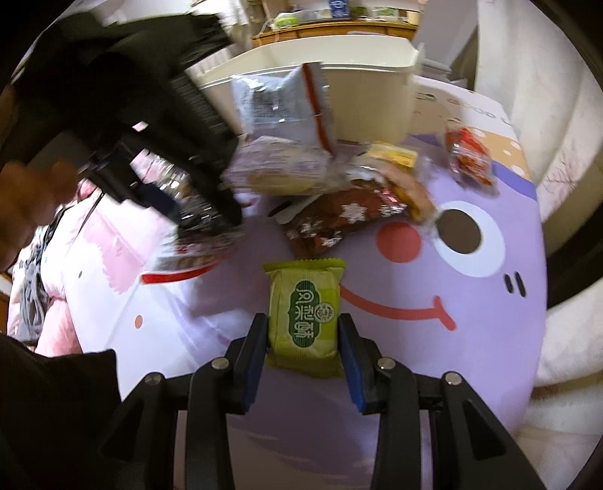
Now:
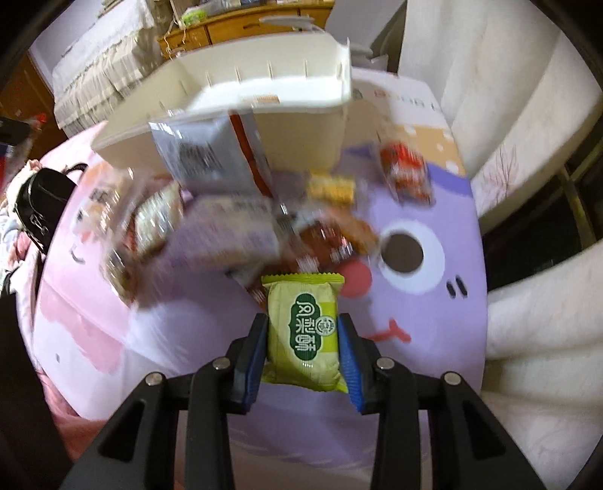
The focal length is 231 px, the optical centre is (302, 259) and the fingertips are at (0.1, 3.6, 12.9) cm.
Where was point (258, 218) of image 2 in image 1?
[312, 153]
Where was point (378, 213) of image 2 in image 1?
[438, 189]
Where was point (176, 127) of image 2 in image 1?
[253, 77]
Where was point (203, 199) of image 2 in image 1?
[265, 138]
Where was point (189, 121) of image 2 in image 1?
[265, 73]
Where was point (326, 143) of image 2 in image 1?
[390, 110]
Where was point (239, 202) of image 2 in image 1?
[297, 143]
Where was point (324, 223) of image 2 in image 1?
[378, 178]
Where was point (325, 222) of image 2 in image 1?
[380, 176]
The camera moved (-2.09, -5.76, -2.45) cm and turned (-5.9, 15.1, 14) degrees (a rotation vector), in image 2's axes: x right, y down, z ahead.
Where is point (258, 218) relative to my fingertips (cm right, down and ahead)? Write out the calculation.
Same point in image 1: (312, 153)
Lens distortion: too large to triangulate
Estimated depth ≈ 16.9 cm
Right of the camera = (x − centre x) × depth / focal length = (258 − 302) × 16.9 / 231 = -3.2 cm
Down from the camera = (y − centre y) × depth / focal length = (218 − 259) × 16.9 / 231 = -3.0 cm
Offset = (right, down, depth) − fingertips = (-3.2, -3.0, 16.9) − (0.1, 3.6, 12.9) = (-3.3, -6.6, 4.0) cm
Would the fingertips close on that exact spot? no
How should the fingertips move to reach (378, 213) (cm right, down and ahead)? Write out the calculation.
Same point in image 1: (438, 189)
Lens distortion: too large to triangulate
Estimated depth ≈ 21.1 cm
Right of the camera ≈ 7.3 cm
Down from the camera ≈ -4.4 cm
Offset = (right, down, depth) − fingertips = (7.3, -4.4, 21.1) − (0.1, 3.6, 12.9) = (7.2, -8.0, 8.2) cm
Would the fingertips close on that exact spot? no
